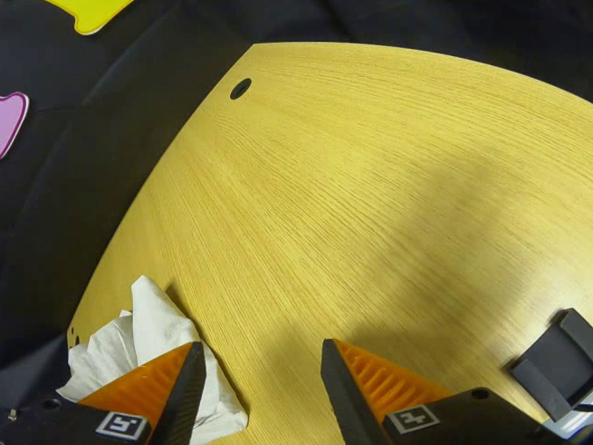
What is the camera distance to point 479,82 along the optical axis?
194 millimetres

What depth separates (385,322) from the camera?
0.184 meters

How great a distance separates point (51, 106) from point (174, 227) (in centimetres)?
34.9

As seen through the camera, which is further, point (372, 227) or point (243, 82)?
point (243, 82)

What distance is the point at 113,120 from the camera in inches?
17.56

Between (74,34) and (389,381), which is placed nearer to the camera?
(389,381)

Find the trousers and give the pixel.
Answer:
(138, 324)

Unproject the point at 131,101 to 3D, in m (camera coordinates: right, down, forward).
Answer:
(-0.310, -0.268, 0.449)

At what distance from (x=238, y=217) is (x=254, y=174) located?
6.4 centimetres

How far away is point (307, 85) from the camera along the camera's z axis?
35.6 centimetres

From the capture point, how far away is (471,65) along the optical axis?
202 millimetres

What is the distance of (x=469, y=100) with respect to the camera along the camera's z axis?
0.647 feet

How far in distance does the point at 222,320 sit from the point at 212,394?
91 mm

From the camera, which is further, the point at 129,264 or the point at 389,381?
the point at 129,264

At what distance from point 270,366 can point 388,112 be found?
282 millimetres

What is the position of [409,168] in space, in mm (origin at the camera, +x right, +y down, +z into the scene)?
(92, -49, 217)

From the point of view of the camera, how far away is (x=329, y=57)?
35.0 centimetres

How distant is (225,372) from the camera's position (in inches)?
9.64
